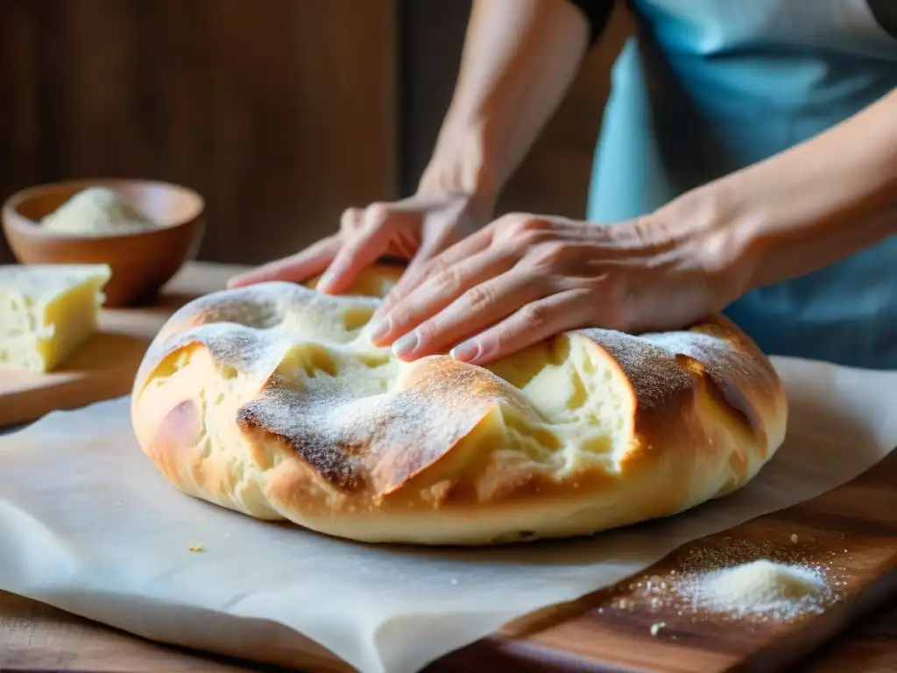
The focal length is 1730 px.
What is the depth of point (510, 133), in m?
1.094
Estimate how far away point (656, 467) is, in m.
0.776
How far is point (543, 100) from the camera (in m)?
1.116
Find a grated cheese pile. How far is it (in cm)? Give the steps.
Position in the image: (97, 215)
Opposite edges: (43, 218), (158, 225)
Size in pixels = √((158 - 43)² + (225 - 218)²) = 115 px
Actual size ≈ 7.5 cm
Distance from the camera = focal length × actual size / size in pixels = 1730 × 7.5 / 115 = 112.8 cm
